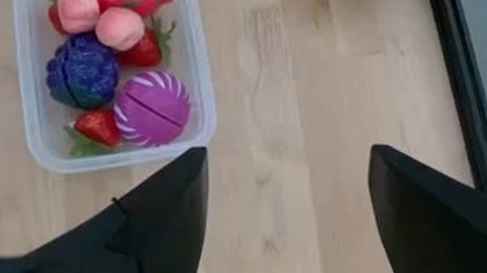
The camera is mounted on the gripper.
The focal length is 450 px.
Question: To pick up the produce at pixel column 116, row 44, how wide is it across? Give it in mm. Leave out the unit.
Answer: 31

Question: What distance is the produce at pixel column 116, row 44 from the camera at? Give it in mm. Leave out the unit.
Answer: 310

